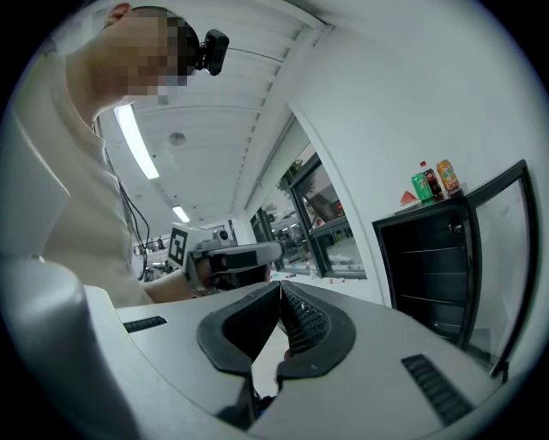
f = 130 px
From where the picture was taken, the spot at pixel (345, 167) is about 90.3 cm away.
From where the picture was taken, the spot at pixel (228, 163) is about 235.4 cm away.
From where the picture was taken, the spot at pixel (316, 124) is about 101.6 cm away.
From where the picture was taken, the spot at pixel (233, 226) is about 437.8 cm away.
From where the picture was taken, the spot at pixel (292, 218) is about 213.6 cm away.
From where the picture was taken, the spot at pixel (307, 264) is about 209.6 cm away.
